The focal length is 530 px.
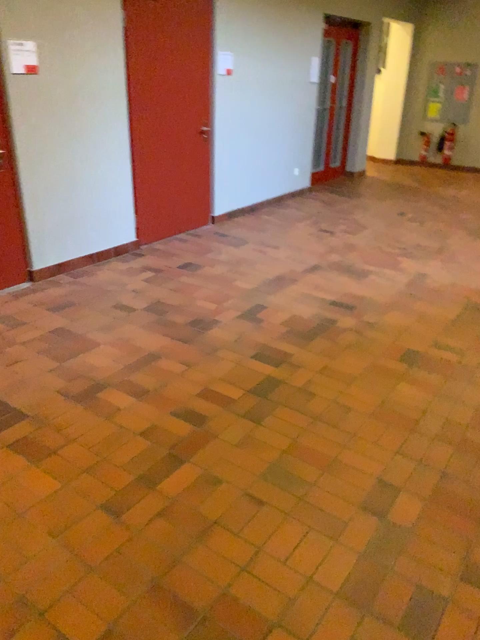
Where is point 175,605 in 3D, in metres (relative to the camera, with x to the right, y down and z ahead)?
(-0.20, 0.92, 1.68)

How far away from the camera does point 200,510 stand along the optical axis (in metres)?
2.04

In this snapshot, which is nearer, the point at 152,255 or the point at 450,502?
the point at 450,502

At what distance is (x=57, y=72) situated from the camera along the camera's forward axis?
3.94 metres

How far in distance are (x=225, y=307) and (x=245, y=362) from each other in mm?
790

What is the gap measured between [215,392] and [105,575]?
3.81ft

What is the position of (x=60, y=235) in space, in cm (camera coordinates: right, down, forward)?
(-145, -63, 432)

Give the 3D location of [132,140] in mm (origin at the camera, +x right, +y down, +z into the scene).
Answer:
(-960, -1560, 4797)

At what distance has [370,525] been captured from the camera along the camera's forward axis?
6.51ft

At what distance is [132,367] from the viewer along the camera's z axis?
3.01 meters

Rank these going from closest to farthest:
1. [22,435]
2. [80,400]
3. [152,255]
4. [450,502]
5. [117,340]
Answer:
[450,502], [22,435], [80,400], [117,340], [152,255]

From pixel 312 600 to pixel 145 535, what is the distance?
2.06 feet

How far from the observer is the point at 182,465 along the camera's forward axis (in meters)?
2.28

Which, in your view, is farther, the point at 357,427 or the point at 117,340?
the point at 117,340

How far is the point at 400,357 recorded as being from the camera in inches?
124

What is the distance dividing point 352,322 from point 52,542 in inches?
91.8

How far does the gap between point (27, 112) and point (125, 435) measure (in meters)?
2.63

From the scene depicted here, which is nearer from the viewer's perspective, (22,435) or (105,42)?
(22,435)

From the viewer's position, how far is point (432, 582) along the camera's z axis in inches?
69.6

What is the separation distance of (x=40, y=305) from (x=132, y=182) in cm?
166

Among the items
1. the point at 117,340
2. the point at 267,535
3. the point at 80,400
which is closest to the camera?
the point at 267,535

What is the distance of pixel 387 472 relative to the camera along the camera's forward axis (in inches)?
88.4

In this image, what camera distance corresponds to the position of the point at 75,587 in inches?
68.3
